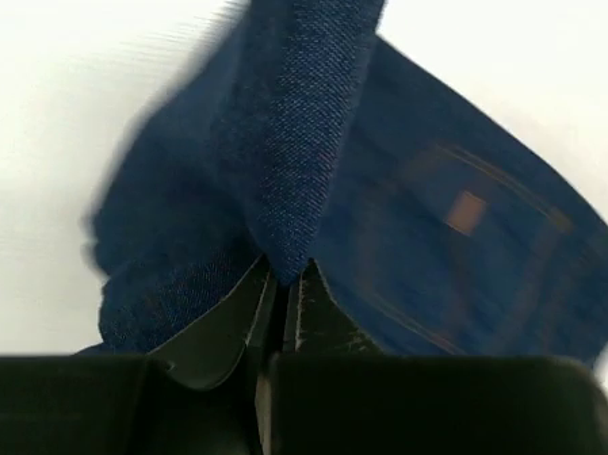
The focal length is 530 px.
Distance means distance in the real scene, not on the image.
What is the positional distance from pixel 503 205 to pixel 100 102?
320 mm

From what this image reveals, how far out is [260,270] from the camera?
0.128 metres

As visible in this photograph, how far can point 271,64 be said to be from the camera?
134 millimetres

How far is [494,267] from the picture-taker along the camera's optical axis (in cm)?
44.5

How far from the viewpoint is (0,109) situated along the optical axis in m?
0.352

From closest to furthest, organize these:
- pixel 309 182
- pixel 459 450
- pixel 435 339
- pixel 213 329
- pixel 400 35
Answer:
pixel 459 450 < pixel 213 329 < pixel 309 182 < pixel 400 35 < pixel 435 339

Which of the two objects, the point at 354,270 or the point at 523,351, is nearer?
the point at 354,270

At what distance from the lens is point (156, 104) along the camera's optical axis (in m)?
0.369

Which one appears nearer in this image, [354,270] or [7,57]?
[7,57]

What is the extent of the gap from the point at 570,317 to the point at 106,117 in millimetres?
420

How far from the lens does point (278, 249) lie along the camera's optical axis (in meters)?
0.132

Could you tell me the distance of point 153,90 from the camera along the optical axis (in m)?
0.366

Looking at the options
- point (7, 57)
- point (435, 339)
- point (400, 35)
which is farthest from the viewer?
point (435, 339)

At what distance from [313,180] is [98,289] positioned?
30.7cm

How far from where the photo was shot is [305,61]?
0.129 meters

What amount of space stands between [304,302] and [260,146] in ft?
0.157

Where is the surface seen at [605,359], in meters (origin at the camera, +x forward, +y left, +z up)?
(0.492, -0.281, -0.123)

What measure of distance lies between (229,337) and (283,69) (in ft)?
0.235

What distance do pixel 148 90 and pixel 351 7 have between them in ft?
0.877

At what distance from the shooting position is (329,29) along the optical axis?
0.129m

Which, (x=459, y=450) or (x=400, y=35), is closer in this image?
(x=459, y=450)

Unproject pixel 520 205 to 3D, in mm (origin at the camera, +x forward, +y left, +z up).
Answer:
(439, -180, 19)

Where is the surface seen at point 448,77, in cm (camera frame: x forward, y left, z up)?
(40.3, -11.1, 11.5)
